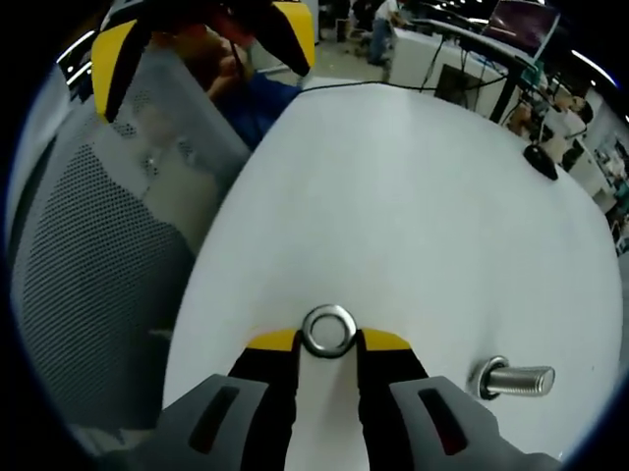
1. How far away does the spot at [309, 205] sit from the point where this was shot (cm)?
16.8
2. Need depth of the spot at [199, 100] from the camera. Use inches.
5.1
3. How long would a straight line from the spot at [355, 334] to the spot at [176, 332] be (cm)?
13.4
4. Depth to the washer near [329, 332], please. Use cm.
12.3
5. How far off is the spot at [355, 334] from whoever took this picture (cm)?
12.0
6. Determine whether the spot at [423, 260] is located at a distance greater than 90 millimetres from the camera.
Yes
